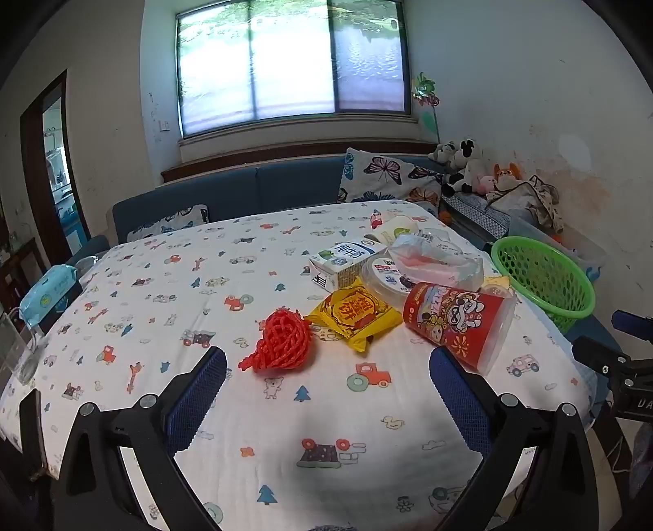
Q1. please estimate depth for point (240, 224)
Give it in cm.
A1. 62.0 cm

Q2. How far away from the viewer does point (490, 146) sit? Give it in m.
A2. 1.073 m

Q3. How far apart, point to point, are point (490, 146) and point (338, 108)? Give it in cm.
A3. 130.1 cm

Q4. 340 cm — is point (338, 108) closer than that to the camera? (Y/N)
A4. Y

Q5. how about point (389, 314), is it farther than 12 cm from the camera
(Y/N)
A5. Y

